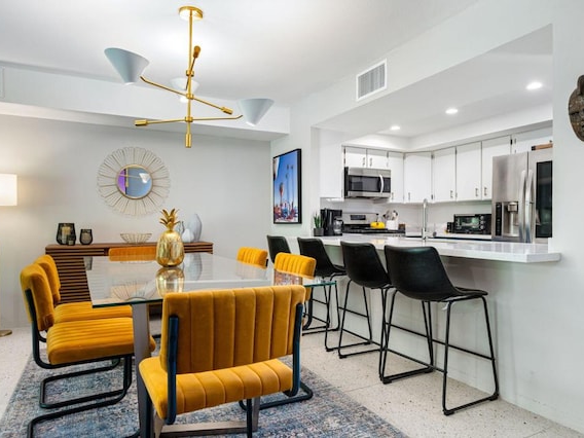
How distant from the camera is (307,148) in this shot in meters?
4.53

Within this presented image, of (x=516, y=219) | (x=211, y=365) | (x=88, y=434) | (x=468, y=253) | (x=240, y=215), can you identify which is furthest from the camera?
(x=240, y=215)

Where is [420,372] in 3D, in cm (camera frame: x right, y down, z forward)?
(93, 111, 286)

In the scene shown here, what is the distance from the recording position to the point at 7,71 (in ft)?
11.6

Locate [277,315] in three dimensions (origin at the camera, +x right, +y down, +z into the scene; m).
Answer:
(-0.06, 0.35, 1.44)

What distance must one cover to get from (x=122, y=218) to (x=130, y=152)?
777 mm

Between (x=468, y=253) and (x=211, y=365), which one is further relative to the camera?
(x=468, y=253)

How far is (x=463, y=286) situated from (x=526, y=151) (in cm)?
266

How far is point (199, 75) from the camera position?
12.4 feet

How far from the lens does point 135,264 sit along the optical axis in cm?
282

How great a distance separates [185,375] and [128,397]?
1.19 m

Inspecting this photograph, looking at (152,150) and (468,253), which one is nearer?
(468,253)

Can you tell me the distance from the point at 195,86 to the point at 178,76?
94 centimetres

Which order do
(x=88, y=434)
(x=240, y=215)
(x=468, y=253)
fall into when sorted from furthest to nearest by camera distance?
(x=240, y=215)
(x=468, y=253)
(x=88, y=434)

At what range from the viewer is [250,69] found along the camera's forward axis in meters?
3.62

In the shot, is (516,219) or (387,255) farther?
(516,219)

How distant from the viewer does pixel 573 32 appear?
6.92 feet

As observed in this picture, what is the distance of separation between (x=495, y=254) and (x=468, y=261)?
491 mm

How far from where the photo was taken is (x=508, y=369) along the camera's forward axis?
2.46 metres

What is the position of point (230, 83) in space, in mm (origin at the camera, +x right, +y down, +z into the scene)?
(-626, -1382, 3997)

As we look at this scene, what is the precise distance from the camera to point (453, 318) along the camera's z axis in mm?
2813

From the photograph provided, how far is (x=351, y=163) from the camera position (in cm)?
567

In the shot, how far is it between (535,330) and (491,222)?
2678mm
